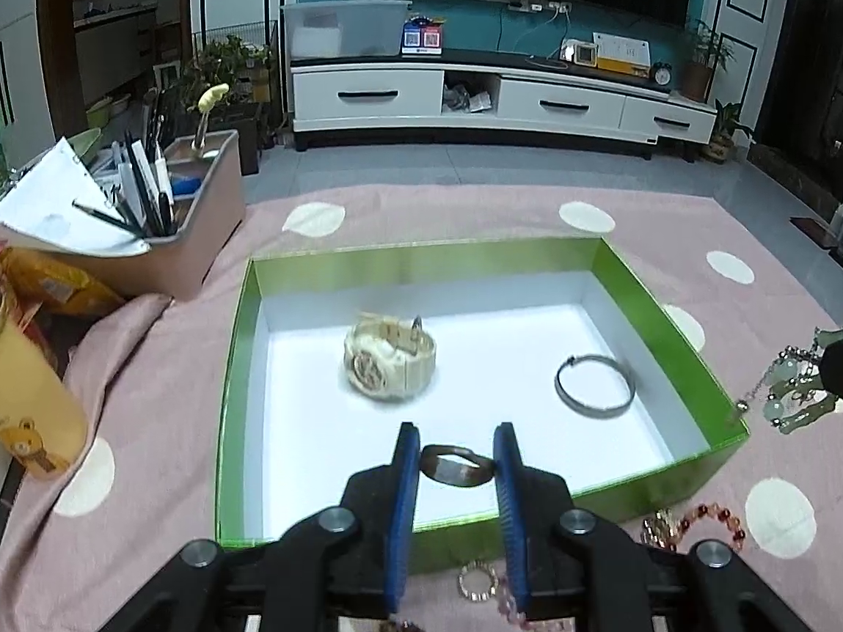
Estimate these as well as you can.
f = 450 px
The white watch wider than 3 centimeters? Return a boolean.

True

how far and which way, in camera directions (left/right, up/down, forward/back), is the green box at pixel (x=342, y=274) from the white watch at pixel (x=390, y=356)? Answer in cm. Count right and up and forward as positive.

[-4.1, 5.6, 3.7]

